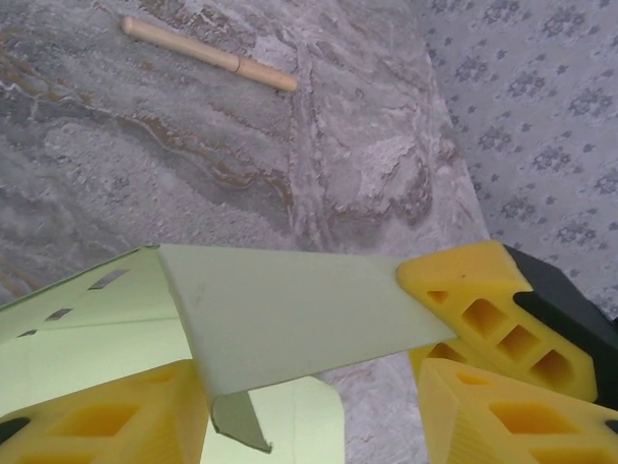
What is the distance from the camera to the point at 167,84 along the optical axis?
25.4 cm

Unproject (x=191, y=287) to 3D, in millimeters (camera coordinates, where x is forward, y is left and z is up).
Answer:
(82, 24, -11)

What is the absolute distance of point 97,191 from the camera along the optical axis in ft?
0.682

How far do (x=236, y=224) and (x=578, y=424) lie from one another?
22.8 cm

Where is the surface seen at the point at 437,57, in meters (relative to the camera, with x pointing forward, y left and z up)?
(0.653, -0.212, 0.288)

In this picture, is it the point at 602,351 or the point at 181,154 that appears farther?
the point at 181,154

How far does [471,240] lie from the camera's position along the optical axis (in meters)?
0.545

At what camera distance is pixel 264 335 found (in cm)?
8.1

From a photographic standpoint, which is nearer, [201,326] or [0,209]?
[201,326]

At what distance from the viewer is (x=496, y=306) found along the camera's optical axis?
12.0 centimetres

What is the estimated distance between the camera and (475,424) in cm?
6.3

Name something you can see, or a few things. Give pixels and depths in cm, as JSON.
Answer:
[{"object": "paper box", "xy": [285, 311], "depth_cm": 9.1}]

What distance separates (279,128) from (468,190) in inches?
14.28

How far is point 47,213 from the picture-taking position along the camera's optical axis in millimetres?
189

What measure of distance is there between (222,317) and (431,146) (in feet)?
1.627

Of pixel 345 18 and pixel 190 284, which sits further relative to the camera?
pixel 345 18

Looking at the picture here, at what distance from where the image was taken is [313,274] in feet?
0.366

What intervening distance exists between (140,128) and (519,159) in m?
0.568
